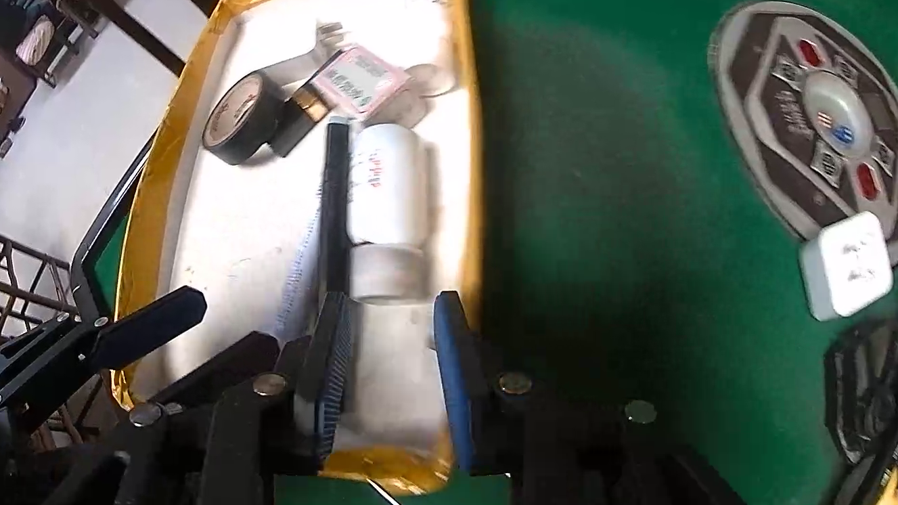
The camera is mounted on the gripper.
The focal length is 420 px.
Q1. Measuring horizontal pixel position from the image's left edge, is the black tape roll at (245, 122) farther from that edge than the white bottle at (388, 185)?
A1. no

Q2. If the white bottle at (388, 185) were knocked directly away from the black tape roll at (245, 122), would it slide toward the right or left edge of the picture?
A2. right

